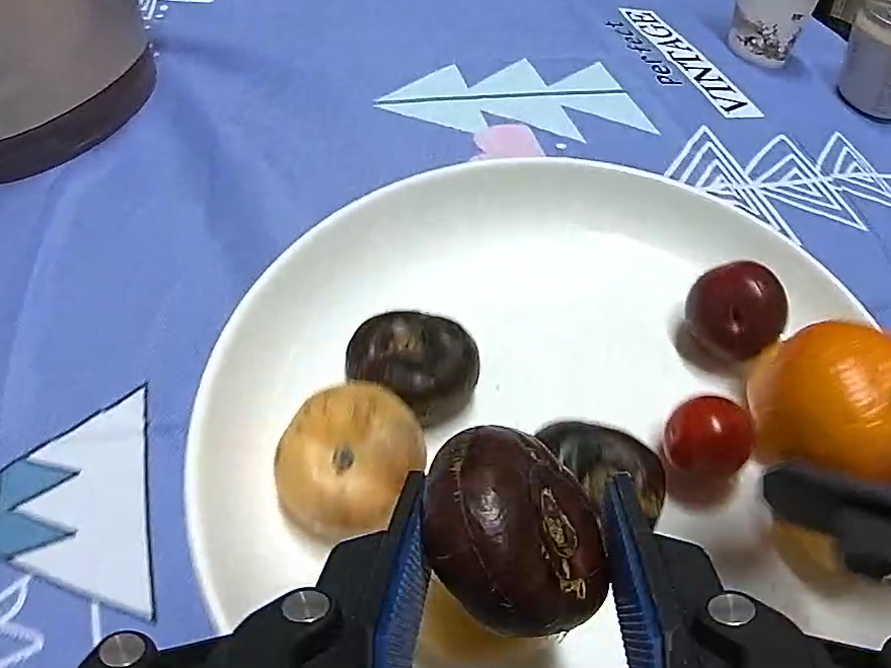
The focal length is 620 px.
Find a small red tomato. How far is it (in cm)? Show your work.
Pixel: (709, 436)
Endpoints: (678, 476), (735, 403)
Span in pixels = √((735 − 678)² + (476 − 403)²) = 93 px
Real span ≈ 3.0 cm
Distance = focal length × real span ÷ span in pixels = 620 × 3.0 ÷ 93 = 20.0 cm
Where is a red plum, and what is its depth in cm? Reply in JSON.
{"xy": [737, 309], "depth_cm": 21.7}
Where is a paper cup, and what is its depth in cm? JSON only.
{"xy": [774, 10], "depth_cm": 41.2}
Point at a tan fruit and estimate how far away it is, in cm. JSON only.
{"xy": [349, 456], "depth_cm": 16.3}
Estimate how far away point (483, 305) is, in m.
0.241
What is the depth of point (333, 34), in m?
0.387
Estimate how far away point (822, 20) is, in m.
1.361
